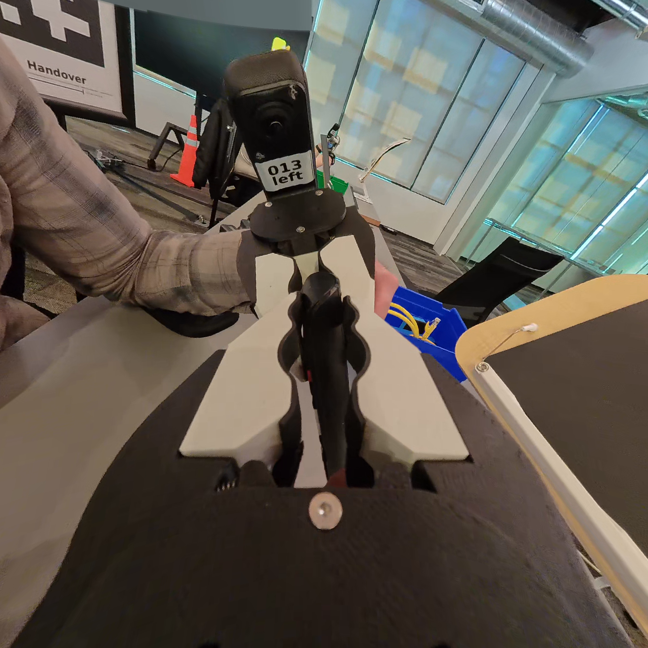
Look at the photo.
The remote at (326, 368) is it farther from camera than the blue bin at (452, 326)? Return a boolean.
false
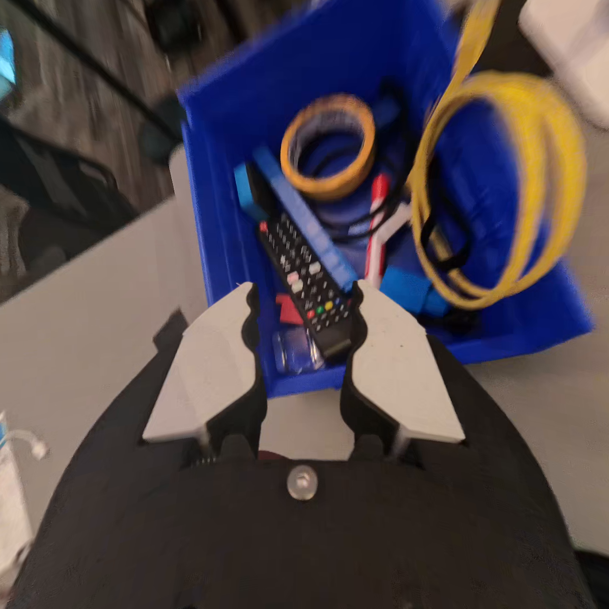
The blue bin at (543, 332) is it farther from camera than the black remote at (304, 280)? Return a boolean.
false
